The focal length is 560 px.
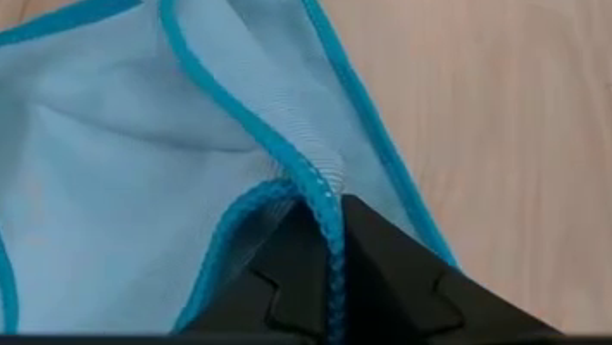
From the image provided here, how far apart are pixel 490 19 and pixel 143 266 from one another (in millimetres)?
169

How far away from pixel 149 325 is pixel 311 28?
0.128 meters

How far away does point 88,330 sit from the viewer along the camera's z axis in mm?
187

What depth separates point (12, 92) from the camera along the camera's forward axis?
0.681ft

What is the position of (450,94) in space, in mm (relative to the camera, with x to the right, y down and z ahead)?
(57, -31, 224)

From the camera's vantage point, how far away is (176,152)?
20.5 cm

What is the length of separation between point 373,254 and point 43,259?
15.3 centimetres

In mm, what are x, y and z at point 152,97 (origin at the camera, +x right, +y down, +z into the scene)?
(-58, -28, 207)

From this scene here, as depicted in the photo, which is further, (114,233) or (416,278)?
(114,233)

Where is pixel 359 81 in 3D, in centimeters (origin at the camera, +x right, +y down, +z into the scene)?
(2.1, -3.6, 22.0)

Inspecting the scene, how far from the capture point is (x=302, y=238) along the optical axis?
0.086m

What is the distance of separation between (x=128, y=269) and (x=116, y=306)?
12 mm

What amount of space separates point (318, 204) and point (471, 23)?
16.7cm

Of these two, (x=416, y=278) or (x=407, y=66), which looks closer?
(x=416, y=278)

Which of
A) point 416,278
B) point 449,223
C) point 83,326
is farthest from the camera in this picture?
point 449,223

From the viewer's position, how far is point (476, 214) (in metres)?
0.212

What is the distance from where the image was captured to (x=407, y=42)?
228 mm

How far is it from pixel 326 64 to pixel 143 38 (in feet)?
0.240

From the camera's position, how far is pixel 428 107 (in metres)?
0.222

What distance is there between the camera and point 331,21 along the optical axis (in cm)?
22.9

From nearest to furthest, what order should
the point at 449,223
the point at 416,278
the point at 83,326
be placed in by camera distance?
the point at 416,278
the point at 83,326
the point at 449,223

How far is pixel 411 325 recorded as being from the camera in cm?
6.4
